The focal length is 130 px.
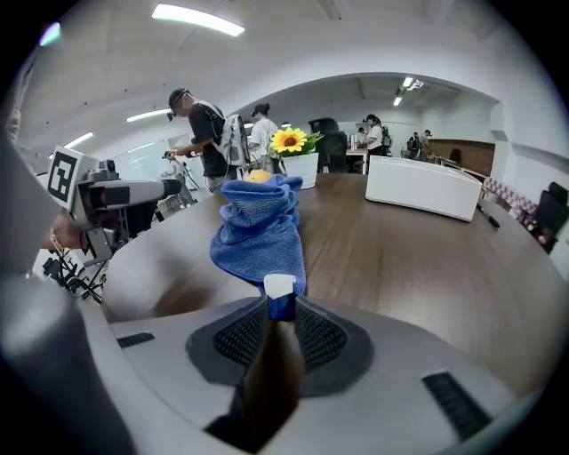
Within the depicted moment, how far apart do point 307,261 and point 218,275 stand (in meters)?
0.108

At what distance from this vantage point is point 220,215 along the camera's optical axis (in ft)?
1.037

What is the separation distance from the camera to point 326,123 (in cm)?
107.2

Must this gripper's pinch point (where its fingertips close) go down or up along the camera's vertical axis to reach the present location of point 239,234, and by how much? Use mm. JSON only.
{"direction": "up", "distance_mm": 49}

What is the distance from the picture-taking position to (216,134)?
2.719 feet

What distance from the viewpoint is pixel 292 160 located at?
341mm

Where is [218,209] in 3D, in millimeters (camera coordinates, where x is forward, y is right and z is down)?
(360, -189, -63)

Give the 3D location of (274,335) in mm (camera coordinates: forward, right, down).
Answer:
(88, -8, 80)

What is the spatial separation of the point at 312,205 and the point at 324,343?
25.0cm

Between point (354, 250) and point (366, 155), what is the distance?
285.7cm

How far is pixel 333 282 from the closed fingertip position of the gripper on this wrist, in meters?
0.058

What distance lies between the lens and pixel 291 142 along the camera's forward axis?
1.072 feet

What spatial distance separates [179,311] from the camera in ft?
0.356

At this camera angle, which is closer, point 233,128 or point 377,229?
point 377,229

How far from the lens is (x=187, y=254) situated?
19.4 centimetres

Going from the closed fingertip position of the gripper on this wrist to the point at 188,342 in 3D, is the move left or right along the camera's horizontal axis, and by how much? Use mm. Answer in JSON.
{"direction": "left", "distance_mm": 36}

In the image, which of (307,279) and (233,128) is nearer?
(307,279)

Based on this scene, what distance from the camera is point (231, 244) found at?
169mm

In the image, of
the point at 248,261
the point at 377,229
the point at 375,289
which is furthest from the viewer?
the point at 377,229

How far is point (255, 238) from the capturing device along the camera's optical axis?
0.165m

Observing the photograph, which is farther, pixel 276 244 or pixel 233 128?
pixel 233 128

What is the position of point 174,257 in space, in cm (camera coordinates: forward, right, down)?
(19.3, -19.0, 4.5)

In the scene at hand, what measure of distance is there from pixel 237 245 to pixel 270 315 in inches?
3.66

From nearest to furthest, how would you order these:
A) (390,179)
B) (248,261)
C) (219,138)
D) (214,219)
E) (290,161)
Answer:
1. (248,261)
2. (390,179)
3. (214,219)
4. (290,161)
5. (219,138)

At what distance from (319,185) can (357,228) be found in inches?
10.36

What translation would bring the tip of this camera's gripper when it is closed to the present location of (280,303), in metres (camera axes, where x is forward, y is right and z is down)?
(0.005, 0.004, 0.011)

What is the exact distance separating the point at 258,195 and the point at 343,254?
0.121 metres
